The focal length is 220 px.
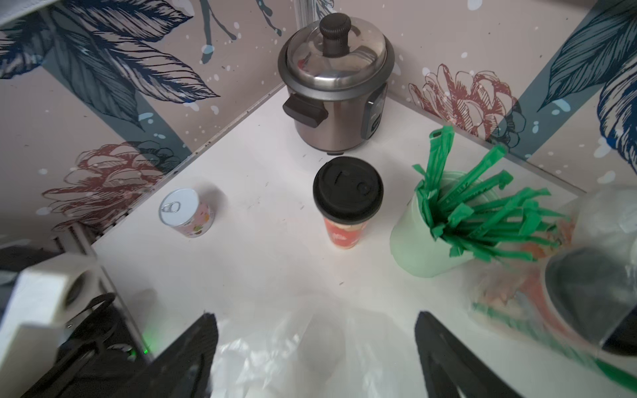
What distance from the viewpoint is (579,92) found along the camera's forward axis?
0.378 metres

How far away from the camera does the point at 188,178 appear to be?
517 mm

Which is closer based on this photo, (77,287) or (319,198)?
(77,287)

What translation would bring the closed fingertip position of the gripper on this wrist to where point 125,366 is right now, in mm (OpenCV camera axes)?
(-134, 60, 60)

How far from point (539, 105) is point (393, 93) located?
12.08 inches

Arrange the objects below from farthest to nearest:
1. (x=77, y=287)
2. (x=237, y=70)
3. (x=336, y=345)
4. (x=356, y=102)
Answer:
1. (x=237, y=70)
2. (x=356, y=102)
3. (x=336, y=345)
4. (x=77, y=287)

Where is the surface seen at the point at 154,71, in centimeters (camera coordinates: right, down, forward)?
(-32.7, -23.6, 45.0)

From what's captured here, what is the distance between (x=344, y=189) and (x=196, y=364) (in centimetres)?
21.4

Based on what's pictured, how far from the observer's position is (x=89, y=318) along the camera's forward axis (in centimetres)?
38.2

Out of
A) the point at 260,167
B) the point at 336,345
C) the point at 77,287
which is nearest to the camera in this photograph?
the point at 77,287

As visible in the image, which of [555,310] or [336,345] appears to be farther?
[336,345]

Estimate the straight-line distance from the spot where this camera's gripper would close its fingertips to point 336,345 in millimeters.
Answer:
311

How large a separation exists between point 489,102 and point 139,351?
79.4cm

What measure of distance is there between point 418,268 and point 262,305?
0.268 meters

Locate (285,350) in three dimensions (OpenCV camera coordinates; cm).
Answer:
(-5.1, 22.9, 35.7)

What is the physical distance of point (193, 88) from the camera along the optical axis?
52.3 cm

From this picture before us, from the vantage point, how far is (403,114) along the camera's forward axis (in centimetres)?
55.6

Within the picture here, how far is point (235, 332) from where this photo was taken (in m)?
0.373

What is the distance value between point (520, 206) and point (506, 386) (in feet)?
0.728

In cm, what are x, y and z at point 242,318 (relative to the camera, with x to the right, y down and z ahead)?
(-12.6, 19.5, 38.1)

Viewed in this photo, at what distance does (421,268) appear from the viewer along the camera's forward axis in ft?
1.153

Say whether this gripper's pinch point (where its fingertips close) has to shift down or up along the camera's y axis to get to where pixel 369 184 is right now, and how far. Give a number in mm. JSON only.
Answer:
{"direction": "up", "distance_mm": 64}

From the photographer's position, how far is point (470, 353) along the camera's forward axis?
7.2 cm

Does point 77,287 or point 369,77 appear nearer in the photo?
point 77,287

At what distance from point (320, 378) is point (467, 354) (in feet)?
1.124

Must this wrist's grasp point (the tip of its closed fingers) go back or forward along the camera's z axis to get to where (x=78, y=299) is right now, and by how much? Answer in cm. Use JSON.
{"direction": "forward", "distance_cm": 4.4}

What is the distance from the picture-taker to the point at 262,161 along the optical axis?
20.62 inches
